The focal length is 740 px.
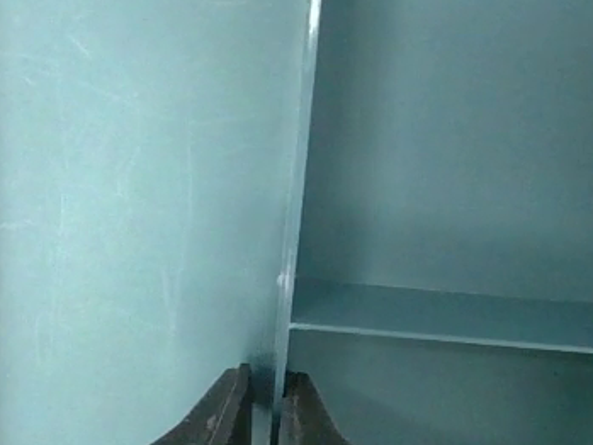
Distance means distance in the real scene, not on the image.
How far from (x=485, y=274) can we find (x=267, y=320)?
44 mm

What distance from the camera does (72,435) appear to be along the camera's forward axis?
155mm

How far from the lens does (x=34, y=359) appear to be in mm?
150

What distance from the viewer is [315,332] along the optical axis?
0.15 metres

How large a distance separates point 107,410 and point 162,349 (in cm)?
1.9

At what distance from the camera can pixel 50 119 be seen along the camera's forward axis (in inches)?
5.48

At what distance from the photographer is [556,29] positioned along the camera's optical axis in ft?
0.44

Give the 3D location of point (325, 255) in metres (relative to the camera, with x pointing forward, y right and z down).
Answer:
(0.145, 0.006, 0.007)

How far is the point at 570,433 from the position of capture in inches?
6.06

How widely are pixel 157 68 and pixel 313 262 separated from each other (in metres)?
0.05

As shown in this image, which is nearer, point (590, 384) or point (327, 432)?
point (327, 432)

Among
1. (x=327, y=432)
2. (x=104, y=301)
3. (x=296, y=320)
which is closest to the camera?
(x=327, y=432)

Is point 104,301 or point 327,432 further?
point 104,301

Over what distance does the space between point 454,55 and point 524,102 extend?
0.052ft

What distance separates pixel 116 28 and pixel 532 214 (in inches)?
3.33

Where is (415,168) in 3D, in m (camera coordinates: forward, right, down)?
(0.141, 0.022, -0.010)

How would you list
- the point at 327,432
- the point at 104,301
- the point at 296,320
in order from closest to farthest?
the point at 327,432 < the point at 296,320 < the point at 104,301

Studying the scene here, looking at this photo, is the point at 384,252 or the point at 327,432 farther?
the point at 384,252

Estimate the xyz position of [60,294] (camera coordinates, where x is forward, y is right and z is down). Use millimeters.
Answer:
(147, -47, 15)

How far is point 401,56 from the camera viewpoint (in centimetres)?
13.6

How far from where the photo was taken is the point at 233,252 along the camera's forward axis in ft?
0.47

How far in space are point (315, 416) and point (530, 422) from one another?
6.5cm

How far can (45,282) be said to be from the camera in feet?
0.48
